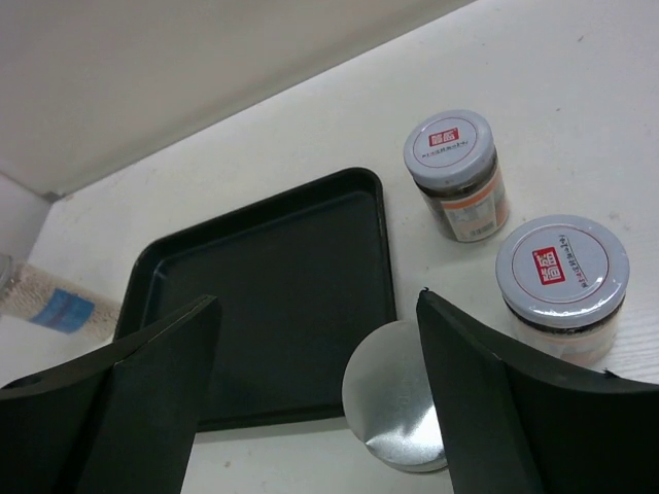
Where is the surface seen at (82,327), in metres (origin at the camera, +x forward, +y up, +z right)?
(0.489, -0.094, -0.303)

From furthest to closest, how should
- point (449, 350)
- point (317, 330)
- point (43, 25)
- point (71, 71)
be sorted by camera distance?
point (71, 71), point (43, 25), point (317, 330), point (449, 350)

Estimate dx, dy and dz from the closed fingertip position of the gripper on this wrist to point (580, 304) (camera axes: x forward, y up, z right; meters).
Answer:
(0.043, -0.006, 0.124)

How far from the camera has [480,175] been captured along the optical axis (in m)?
0.27

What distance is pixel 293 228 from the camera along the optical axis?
0.45 meters

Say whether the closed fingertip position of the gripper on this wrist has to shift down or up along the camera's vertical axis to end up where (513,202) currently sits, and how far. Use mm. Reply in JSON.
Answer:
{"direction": "up", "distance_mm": 60}

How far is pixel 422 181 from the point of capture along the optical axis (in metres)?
0.28

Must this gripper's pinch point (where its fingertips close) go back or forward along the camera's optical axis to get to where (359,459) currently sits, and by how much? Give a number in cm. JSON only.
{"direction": "forward", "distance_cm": 14.9}

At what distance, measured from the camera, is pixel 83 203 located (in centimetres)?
74.0

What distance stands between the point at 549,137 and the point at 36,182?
2.967 feet

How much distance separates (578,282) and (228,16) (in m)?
0.53

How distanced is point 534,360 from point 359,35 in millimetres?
574

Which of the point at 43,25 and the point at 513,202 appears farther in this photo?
the point at 43,25

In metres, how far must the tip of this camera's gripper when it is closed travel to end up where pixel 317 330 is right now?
0.23

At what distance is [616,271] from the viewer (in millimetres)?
191

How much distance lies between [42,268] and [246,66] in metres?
0.49

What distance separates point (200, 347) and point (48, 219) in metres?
0.83

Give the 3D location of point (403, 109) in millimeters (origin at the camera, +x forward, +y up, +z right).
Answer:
(456, 159, 81)

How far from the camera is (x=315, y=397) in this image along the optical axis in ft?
1.10

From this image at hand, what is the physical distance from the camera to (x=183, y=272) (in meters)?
0.50

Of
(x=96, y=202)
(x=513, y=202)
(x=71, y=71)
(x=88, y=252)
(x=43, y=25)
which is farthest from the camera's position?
(x=96, y=202)

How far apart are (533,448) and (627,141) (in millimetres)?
347

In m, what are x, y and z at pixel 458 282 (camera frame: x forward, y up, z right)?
(0.328, -0.026, 0.103)

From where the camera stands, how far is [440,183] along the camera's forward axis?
0.899ft

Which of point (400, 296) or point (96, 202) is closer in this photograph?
point (400, 296)

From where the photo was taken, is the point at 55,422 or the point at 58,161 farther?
the point at 58,161

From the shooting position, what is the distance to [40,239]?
755 millimetres
